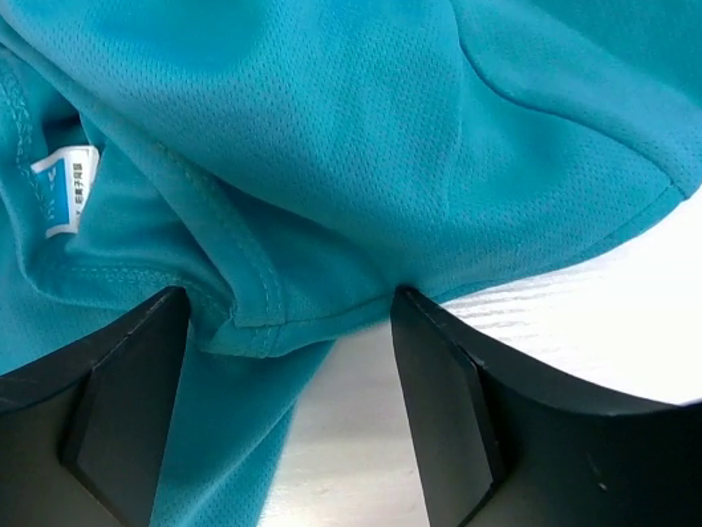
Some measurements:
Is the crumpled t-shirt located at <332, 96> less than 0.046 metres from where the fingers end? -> No.
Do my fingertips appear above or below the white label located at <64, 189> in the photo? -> Below.
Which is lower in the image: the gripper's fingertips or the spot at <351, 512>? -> The spot at <351, 512>.
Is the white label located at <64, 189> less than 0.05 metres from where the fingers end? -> No.
